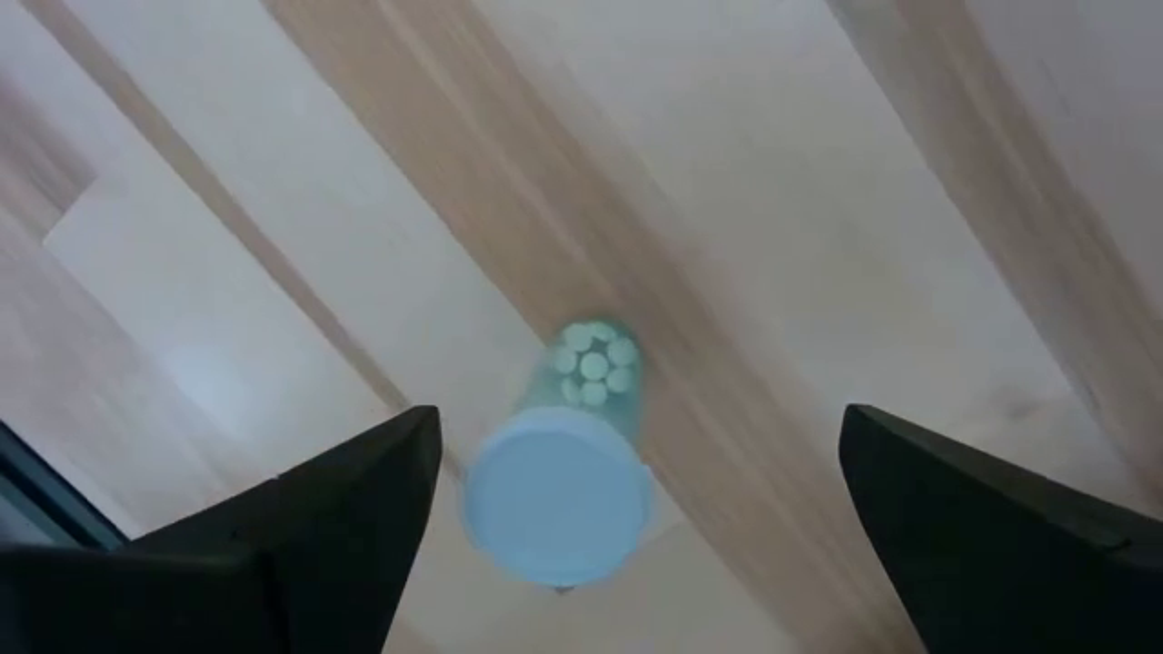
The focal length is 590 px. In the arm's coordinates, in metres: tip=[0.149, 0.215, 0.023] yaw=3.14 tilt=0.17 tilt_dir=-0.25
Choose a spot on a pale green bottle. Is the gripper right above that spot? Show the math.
Pale green bottle: at (566, 475)
Where the gripper would land: (643, 428)
Error right in the image ≈ -0.009 m
Error up in the image ≈ 0.008 m (measured parallel to the ground, though from here the point appears below the landing spot)
Image right, in the arm's axes = (cos(yaw), sin(yaw)) = (cos(3.14), sin(3.14)) = (-1.000, 0.002)
Image up, in the arm's axes = (-sin(yaw), cos(yaw)) = (-0.002, -1.000)
Move = error right * image right + error up * image up = -0.009 * (-1.000, 0.002) + 0.008 * (-0.002, -1.000) = (0.009, -0.008) m
New position = tip + move = (0.149, 0.215) + (0.009, -0.008) = (0.158, 0.207) m
Length of the move = sqrt(0.009^2 + (-0.008)^2) = 0.012 m
Lined up (within 0.02 m)? 0.012 < 0.02, so yes
